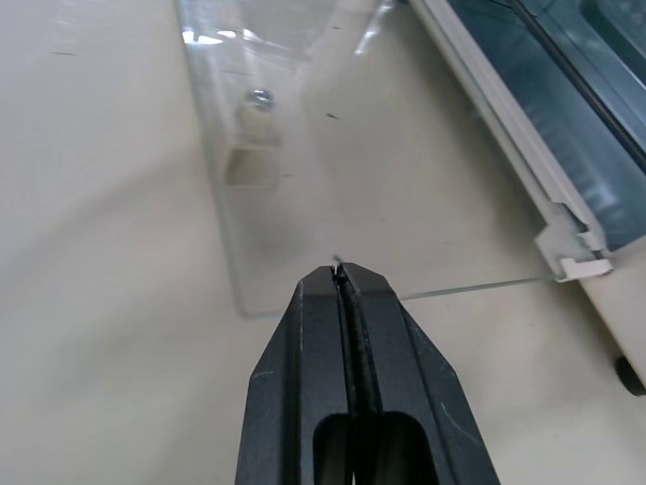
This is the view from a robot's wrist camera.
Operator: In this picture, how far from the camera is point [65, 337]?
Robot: That's 10.4 centimeters.
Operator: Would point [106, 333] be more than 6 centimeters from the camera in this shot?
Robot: Yes.
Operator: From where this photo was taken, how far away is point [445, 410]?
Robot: It's roughly 6.1 centimeters from the lens.
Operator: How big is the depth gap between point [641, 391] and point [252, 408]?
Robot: The gap is 10.8 centimeters.
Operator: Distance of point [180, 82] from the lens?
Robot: 16.7 centimeters.
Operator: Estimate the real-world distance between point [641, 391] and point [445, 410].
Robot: Looks like 15.9 centimeters.
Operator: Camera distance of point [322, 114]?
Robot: Somewhere near 19.3 centimeters.
